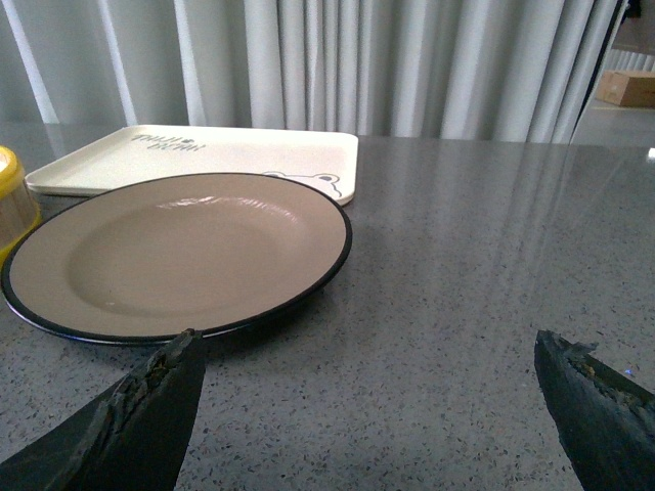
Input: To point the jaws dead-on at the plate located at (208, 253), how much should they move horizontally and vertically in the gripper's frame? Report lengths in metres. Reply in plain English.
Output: Move the gripper 0.103 m to the left and 0.093 m down.
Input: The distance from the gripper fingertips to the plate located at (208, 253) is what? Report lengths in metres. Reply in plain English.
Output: My estimate: 0.244 m.
